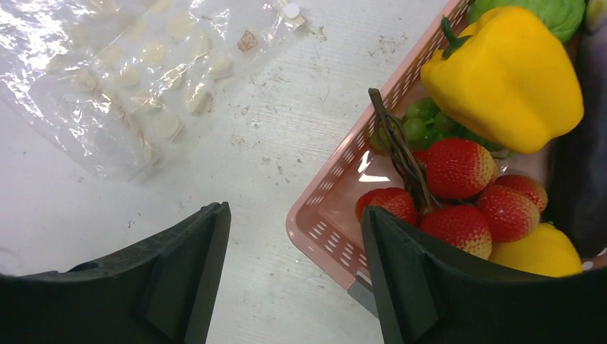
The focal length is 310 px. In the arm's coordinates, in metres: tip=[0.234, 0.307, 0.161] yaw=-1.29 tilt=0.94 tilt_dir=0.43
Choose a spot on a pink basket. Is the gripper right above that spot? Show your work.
Pink basket: at (331, 206)
Spot straight below the gripper: (329, 198)
Offset right in the picture ≈ 0.002 m
Offset up in the picture ≈ -0.007 m
Picture right, in the arm's axes = (cos(yaw), sin(yaw)) = (cos(-1.29), sin(-1.29)) = (0.277, -0.961)
Picture up, in the arm's axes = (-sin(yaw), cos(yaw)) = (0.961, 0.277)
Move = offset right × picture right + offset up × picture up = 0.002 × (0.277, -0.961) + (-0.007) × (0.961, 0.277) = (-0.006, -0.004) m
Goal = tip + move = (0.234, 0.307) + (-0.006, -0.004) = (0.228, 0.303) m
Length of the move = √((-0.006)² + (-0.004)²) = 0.007 m
Lined up (within 0.02 m)? 0.007 < 0.02, so yes
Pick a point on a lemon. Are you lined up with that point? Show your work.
Lemon: at (542, 254)
Spot straight below the gripper: (329, 198)
Offset right in the picture ≈ 0.144 m
Offset up in the picture ≈ -0.032 m
Picture right, in the arm's axes = (cos(yaw), sin(yaw)) = (cos(-1.29), sin(-1.29)) = (0.277, -0.961)
Picture up, in the arm's axes = (-sin(yaw), cos(yaw)) = (0.961, 0.277)
Move = offset right × picture right + offset up × picture up = 0.144 × (0.277, -0.961) + (-0.032) × (0.961, 0.277) = (0.009, -0.147) m
Goal = tip + move = (0.234, 0.307) + (0.009, -0.147) = (0.243, 0.160) m
Length of the move = √(0.009² + (-0.147)²) = 0.147 m
Lined up (within 0.02 m)? 0.147 ≥ 0.02, so no
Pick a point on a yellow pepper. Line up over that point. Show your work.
Yellow pepper: at (500, 82)
Spot straight below the gripper: (329, 198)
Offset right in the picture ≈ 0.111 m
Offset up in the picture ≈ 0.070 m
Picture right, in the arm's axes = (cos(yaw), sin(yaw)) = (cos(-1.29), sin(-1.29)) = (0.277, -0.961)
Picture up, in the arm's axes = (-sin(yaw), cos(yaw)) = (0.961, 0.277)
Move = offset right × picture right + offset up × picture up = 0.111 × (0.277, -0.961) + 0.070 × (0.961, 0.277) = (0.098, -0.087) m
Goal = tip + move = (0.234, 0.307) + (0.098, -0.087) = (0.332, 0.220) m
Length of the move = √(0.098² + (-0.087)²) = 0.131 m
Lined up before moving (within 0.02 m)? 0.131 ≥ 0.02, so no
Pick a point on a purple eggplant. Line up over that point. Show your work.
Purple eggplant: at (576, 211)
Spot straight below the gripper: (329, 198)
Offset right in the picture ≈ 0.179 m
Offset up in the picture ≈ -0.007 m
Picture right, in the arm's axes = (cos(yaw), sin(yaw)) = (cos(-1.29), sin(-1.29)) = (0.277, -0.961)
Picture up, in the arm's axes = (-sin(yaw), cos(yaw)) = (0.961, 0.277)
Move = offset right × picture right + offset up × picture up = 0.179 × (0.277, -0.961) + (-0.007) × (0.961, 0.277) = (0.043, -0.174) m
Goal = tip + move = (0.234, 0.307) + (0.043, -0.174) = (0.277, 0.133) m
Length of the move = √(0.043² + (-0.174)²) = 0.179 m
Lined up before moving (within 0.02 m)? 0.179 ≥ 0.02, so no
